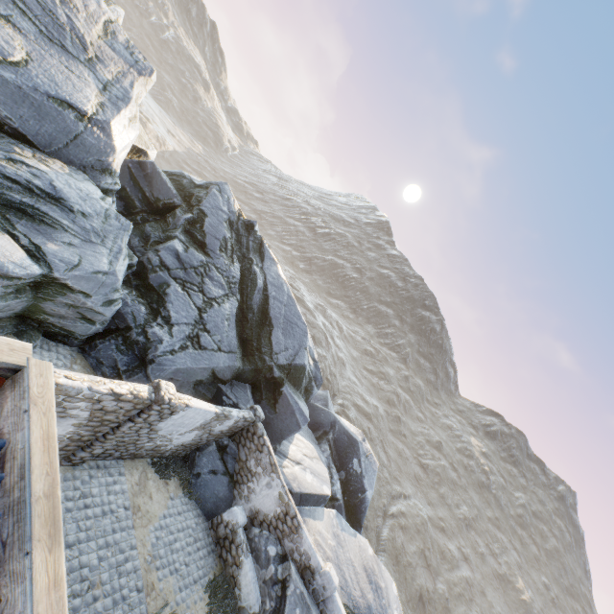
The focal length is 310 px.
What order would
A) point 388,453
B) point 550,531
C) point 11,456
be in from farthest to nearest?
1. point 550,531
2. point 388,453
3. point 11,456

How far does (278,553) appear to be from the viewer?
1129 cm

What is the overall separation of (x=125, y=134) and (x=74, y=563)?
14.4 metres

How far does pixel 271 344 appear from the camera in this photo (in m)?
16.2

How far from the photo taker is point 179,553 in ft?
32.0

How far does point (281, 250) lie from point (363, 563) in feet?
225

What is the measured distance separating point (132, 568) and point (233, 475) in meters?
4.86

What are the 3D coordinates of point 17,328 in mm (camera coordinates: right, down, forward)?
(-8399, 627, 8914)

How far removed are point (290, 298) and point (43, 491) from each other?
17.1m

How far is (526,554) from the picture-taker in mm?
62000

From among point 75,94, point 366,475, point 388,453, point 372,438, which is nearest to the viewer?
point 75,94

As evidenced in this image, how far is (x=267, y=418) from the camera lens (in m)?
15.6

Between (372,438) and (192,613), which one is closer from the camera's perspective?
(192,613)

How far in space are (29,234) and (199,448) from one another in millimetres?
9281

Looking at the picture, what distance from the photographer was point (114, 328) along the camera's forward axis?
11227mm

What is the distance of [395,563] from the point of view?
99.8ft

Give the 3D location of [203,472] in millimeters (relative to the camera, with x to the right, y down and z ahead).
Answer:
(-4071, 6532, 12117)

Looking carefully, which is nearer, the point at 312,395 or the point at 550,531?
the point at 312,395

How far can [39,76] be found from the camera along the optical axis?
31.5ft

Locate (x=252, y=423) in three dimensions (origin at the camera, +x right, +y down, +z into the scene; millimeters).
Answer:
(-2338, 5028, 13242)

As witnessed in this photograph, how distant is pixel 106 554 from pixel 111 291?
7230mm

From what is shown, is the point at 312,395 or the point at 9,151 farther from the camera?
the point at 312,395

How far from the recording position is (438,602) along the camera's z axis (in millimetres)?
32500
